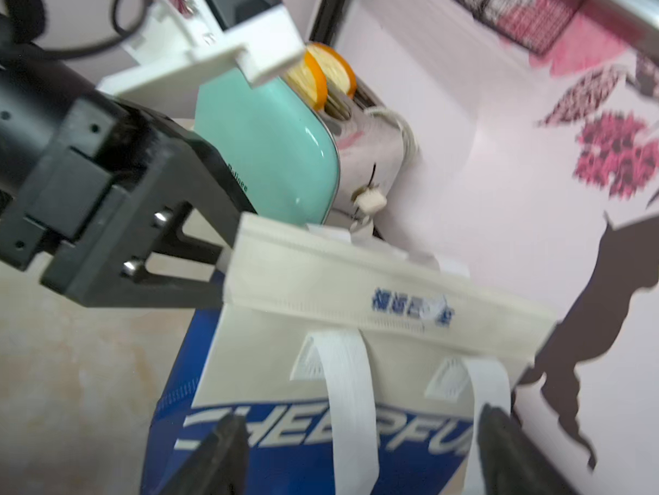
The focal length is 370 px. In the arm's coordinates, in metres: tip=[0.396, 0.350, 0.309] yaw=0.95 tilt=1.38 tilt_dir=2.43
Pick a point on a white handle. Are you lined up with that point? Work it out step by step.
White handle: at (339, 347)
Where the gripper would land if it went straight down: below the image
Offset right in the image ≈ 0.007 m
Offset up in the image ≈ 0.050 m
Image right, in the arm's axes = (cos(yaw), sin(yaw)) = (cos(0.95), sin(0.95)) = (0.582, 0.813)
Image up, in the arm's axes = (-sin(yaw), cos(yaw)) = (-0.813, 0.582)
Move = offset right · image right + offset up · image up = 0.007 · (0.582, 0.813) + 0.050 · (-0.813, 0.582) = (-0.037, 0.035) m
Target = tip + move = (0.396, 0.350) + (-0.037, 0.035) = (0.359, 0.385) m
Distance to move = √((-0.037)² + 0.035²) = 0.051 m
Lined up (within 0.02 m)? 0.051 ≥ 0.02, so no
